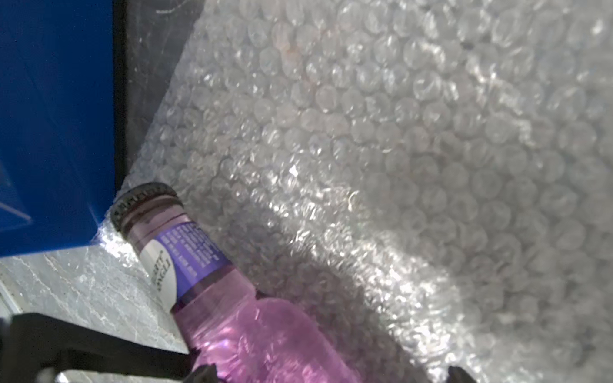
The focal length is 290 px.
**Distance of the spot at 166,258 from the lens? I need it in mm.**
Roughly 125mm.

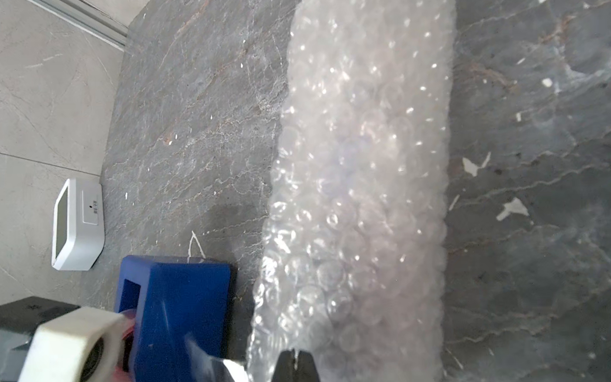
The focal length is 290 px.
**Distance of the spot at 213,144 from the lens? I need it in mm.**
Roughly 288mm.

